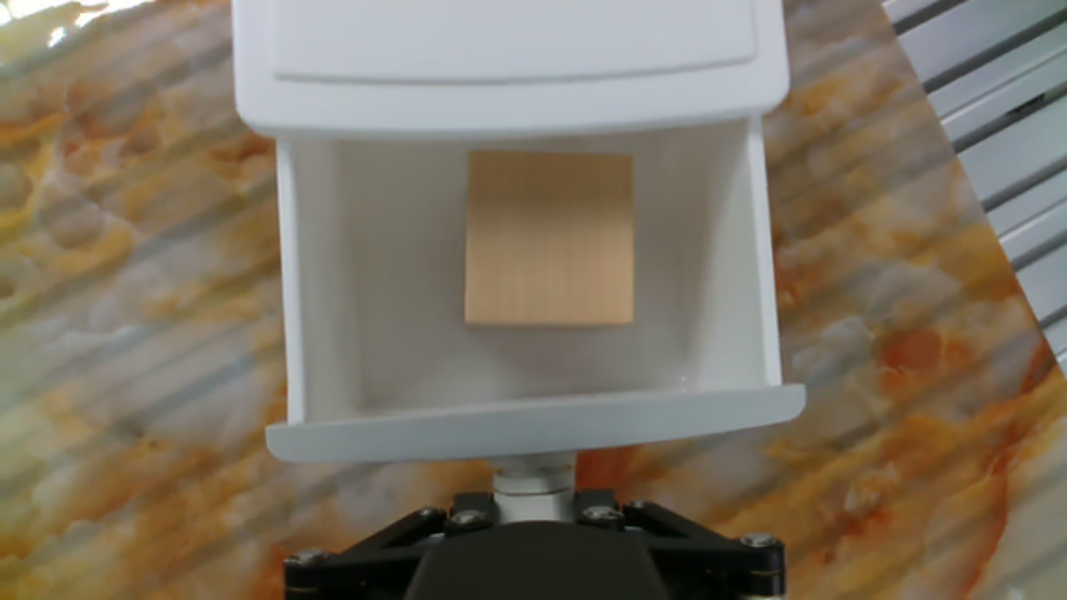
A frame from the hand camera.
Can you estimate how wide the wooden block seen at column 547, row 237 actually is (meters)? 0.059 m
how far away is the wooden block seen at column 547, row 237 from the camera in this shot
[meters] 0.267 m
